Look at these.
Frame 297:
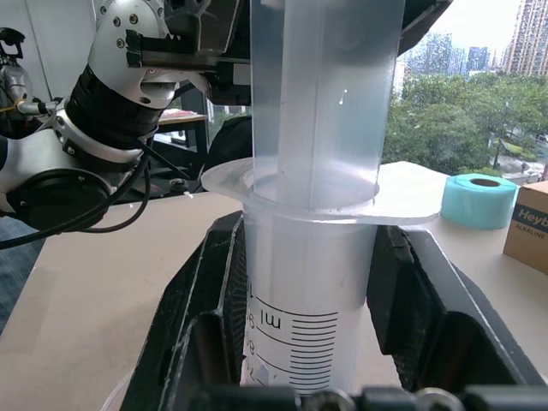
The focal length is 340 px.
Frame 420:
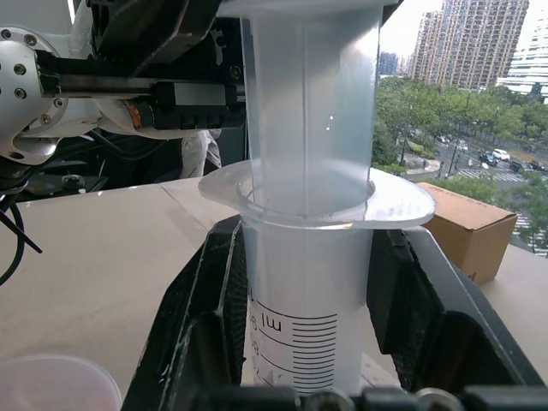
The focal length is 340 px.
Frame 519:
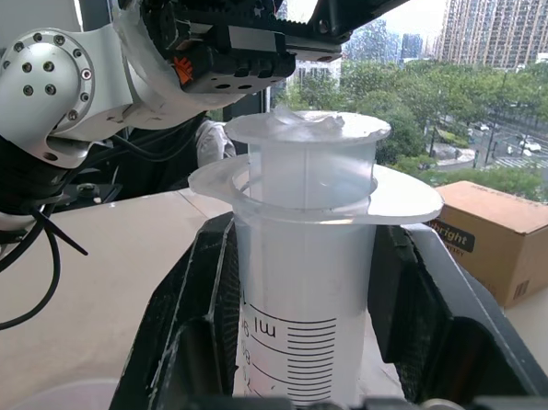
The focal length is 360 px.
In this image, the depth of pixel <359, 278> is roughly 8.2 centimeters.
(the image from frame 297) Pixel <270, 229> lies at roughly 7.5 centimeters from the camera.
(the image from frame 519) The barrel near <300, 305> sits 8.0 centimeters from the camera.
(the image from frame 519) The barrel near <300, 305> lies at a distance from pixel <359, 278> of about 1.5 centimeters.
